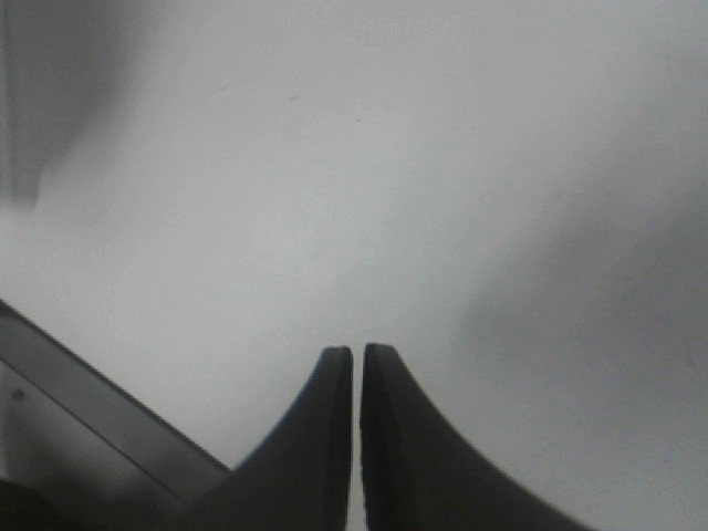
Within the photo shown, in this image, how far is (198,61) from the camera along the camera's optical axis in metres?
0.226

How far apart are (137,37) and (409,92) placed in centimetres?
12.1

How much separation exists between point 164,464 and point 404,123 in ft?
0.603

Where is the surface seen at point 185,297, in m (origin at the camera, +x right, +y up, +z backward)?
(-0.071, -0.023, -0.235)

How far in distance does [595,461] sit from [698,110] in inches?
4.71

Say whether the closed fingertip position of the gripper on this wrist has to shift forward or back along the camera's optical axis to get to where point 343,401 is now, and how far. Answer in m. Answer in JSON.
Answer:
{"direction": "back", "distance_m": 0.028}

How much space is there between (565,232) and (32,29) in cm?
24.1

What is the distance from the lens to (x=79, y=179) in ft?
0.803

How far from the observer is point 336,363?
4.17 inches

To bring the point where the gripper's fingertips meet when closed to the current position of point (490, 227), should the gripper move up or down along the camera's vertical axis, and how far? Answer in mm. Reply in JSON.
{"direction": "up", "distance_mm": 37}

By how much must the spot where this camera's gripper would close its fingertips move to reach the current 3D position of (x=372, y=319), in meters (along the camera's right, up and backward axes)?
(0.007, 0.003, -0.086)

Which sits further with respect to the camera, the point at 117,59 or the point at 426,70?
the point at 117,59

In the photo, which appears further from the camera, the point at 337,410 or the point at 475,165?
the point at 475,165

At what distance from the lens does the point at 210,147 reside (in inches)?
8.95

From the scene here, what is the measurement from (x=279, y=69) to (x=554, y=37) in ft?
0.329

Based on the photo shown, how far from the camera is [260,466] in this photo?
0.241 ft

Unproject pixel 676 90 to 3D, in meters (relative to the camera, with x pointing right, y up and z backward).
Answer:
(0.102, 0.048, -0.175)

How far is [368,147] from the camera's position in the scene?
20.3 centimetres

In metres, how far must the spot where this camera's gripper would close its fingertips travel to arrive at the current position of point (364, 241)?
0.091

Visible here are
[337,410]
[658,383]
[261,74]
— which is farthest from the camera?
[261,74]

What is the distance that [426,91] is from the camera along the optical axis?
19.5cm

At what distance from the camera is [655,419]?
0.184 meters

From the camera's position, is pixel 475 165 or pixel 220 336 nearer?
pixel 475 165

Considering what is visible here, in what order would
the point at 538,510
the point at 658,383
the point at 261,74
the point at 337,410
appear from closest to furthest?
the point at 538,510
the point at 337,410
the point at 658,383
the point at 261,74

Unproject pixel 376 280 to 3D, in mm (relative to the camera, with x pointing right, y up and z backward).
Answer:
(9, -14, -205)

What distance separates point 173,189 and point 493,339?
5.64 inches

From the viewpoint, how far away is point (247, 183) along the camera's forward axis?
0.731 ft
